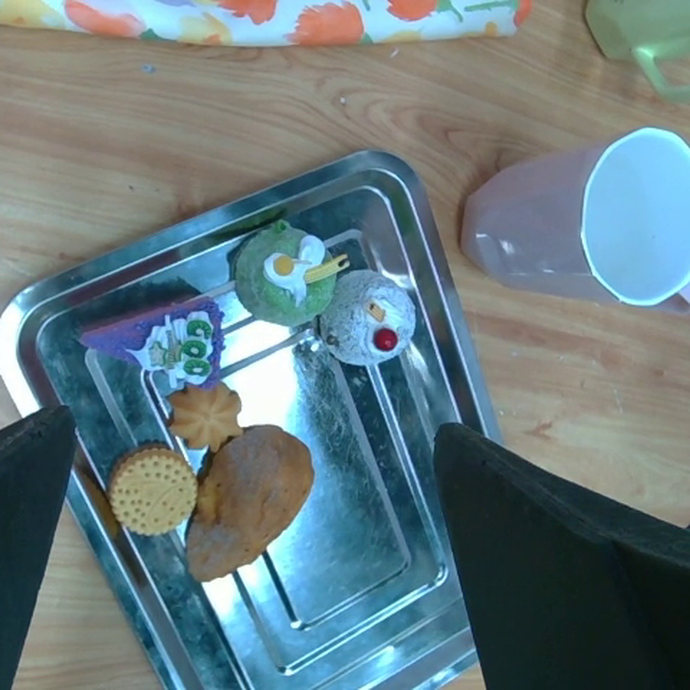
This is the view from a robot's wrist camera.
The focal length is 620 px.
### Please estimate the fingertips' distance from the green cake at <283, 275>. Answer in cm. Return JSON.
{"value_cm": 18}

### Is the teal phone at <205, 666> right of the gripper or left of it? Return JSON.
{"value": null}

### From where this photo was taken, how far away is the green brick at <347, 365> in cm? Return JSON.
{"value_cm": null}

### Find the purple cake. Give the pixel, then the depth in cm. Return JSON.
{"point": [160, 339], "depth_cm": 31}

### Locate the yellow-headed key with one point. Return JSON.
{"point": null}

### quick check: the tray at <325, 534> left or right of the tool tip
Return JSON.
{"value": "right"}

